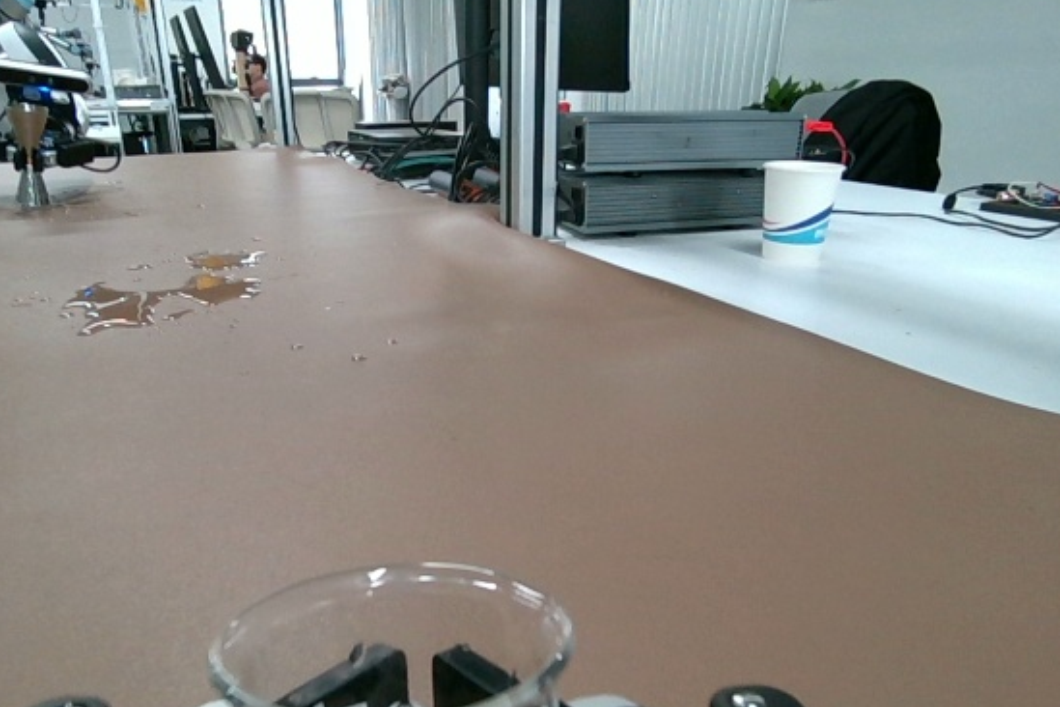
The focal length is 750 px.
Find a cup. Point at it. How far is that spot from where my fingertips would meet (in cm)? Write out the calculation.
Where the fingertips would meet: pixel (426, 652), depth ≈ 16.4 cm
Cup: pixel (390, 690), depth ≈ 13.3 cm
Ahead = object depth − fingertip depth = 13.3 − 16.4 = -3.1 cm
Right of the fingertips ≈ -0.4 cm
Down from the fingertips ≈ -0.4 cm
Straight-line distance = √(ahead² + right² + down²) = √((-3.1)² + (-0.4)² + (-0.4)²) = 3.2 cm
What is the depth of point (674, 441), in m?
0.330
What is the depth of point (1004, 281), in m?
0.614
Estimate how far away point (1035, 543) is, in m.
0.256
